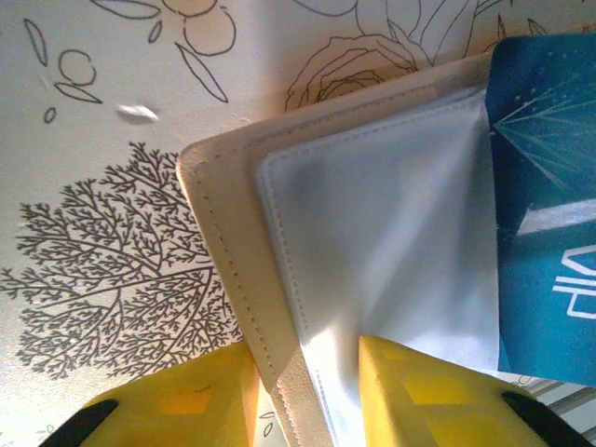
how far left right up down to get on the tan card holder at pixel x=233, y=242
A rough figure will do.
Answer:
Left by 15 millimetres, up by 37 millimetres.
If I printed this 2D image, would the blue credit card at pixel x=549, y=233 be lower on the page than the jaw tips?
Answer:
No.
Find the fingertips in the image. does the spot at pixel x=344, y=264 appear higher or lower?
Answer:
Higher.
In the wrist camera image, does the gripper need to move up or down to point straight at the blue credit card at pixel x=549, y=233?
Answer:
Up.
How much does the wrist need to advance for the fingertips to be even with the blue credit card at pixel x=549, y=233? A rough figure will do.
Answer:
5 millimetres.
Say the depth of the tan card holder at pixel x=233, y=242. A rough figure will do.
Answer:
72 millimetres.
